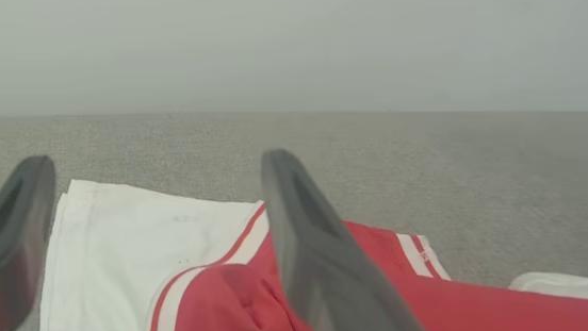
The spot at [363, 118] vs the spot at [103, 251], which is nearer the lens?
The spot at [103, 251].

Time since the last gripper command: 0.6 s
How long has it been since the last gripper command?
It has been 0.6 s.

Guess how far the spot at [384, 38] is from the lens. Use cm.
Around 69.1 centimetres.

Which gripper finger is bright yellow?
Neither finger is bright yellow; both are dark grey.

depth check: the spot at [94, 211] vs the spot at [539, 298], which is farther
The spot at [94, 211].

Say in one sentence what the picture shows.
Red and white fabric with striped trim lies on a grey surface beneath the dark fingers of a gripper.

Report the depth value at the point seen at [112, 276]. Use cm.
Around 26.9 centimetres.

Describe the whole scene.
A textured grey surface stretches back to a plain pale backdrop. Red and white fabric with striped edging is spread across the front, and part of a white object shows at the right edge. Two blurry dark gripper fingers reach into the view from below and from the left.

